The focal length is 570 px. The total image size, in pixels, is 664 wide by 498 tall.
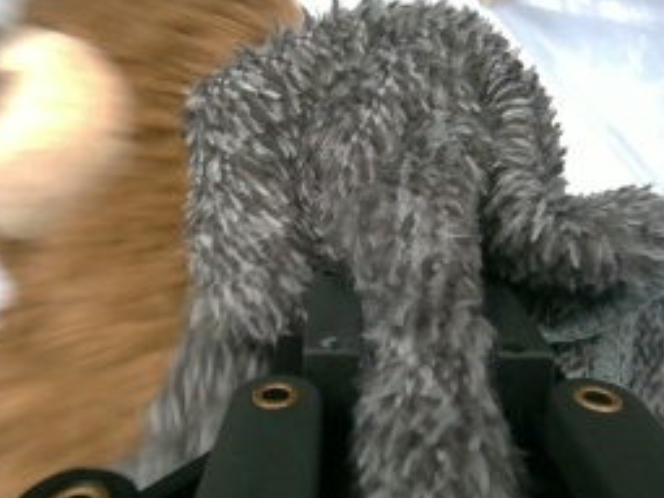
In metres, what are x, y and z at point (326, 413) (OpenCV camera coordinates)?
(-0.001, 0.022, 0.076)

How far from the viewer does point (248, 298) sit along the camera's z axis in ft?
0.300

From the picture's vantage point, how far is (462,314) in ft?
0.247

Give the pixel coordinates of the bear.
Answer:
(42,314)

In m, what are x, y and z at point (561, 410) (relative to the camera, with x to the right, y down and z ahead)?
(0.027, 0.019, 0.066)

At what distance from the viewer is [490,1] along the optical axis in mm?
307

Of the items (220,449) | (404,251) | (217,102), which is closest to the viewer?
(220,449)

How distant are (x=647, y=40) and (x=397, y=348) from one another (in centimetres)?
28.3

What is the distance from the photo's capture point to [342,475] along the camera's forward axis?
2.69 inches

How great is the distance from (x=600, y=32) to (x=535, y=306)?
25.0 centimetres

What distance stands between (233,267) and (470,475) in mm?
50

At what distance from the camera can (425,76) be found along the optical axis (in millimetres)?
108

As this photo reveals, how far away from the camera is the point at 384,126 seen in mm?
98

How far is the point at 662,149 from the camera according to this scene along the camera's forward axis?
0.248 metres

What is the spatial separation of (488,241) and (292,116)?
0.047m

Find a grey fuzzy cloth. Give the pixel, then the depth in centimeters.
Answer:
[407, 251], 8.2 centimeters

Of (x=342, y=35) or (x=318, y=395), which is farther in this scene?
(x=342, y=35)

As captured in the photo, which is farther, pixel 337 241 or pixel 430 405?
pixel 337 241

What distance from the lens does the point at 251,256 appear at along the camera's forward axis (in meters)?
0.095
